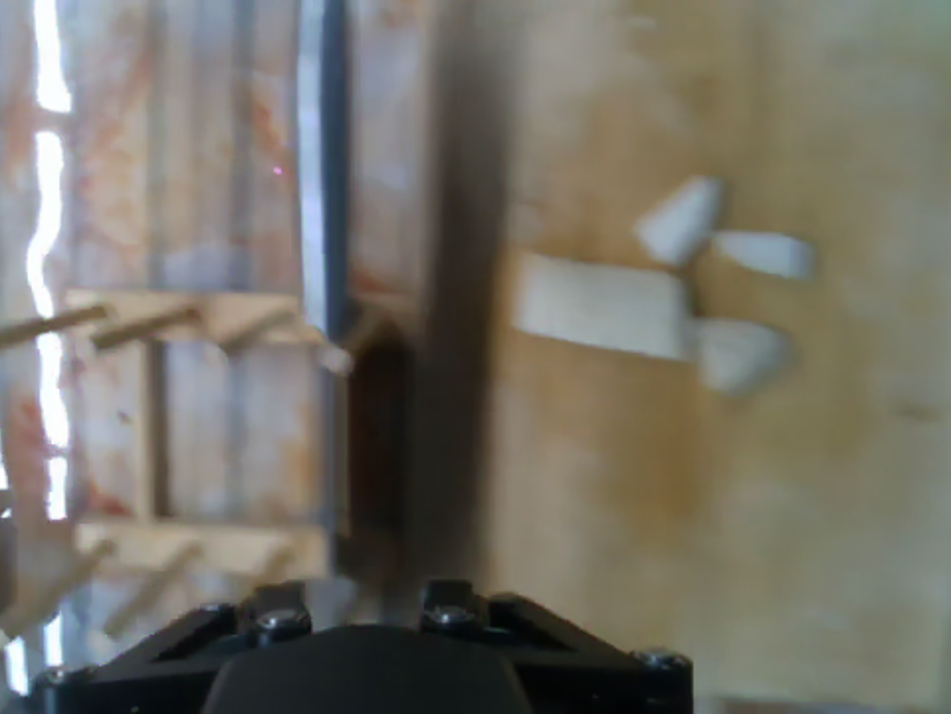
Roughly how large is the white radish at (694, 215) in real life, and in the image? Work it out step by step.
Real size ≈ 3.6 cm
Edges: (648, 253), (721, 194)
Apparent size = √((721 - 648)² + (253 - 194)²) = 94 px
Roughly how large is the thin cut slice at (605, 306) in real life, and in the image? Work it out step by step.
Real size ≈ 6.5 cm
Edges: (520, 293), (689, 319)
Apparent size = √((689 - 520)² + (319 - 293)²) = 171 px
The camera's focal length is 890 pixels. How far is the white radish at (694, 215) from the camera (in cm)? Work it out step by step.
Distance = focal length × real size / apparent size = 890 × 3.6 / 94 = 34.1 cm
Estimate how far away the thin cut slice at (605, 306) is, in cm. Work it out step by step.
Distance = focal length × real size / apparent size = 890 × 6.5 / 171 = 33.8 cm
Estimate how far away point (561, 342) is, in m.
0.374
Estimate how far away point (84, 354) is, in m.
0.426
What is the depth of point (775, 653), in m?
0.384
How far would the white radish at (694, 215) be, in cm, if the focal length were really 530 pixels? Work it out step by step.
Distance = focal length × real size / apparent size = 530 × 3.6 / 94 = 20.3 cm
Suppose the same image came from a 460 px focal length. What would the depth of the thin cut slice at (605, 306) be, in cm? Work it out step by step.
Distance = focal length × real size / apparent size = 460 × 6.5 / 171 = 17.5 cm
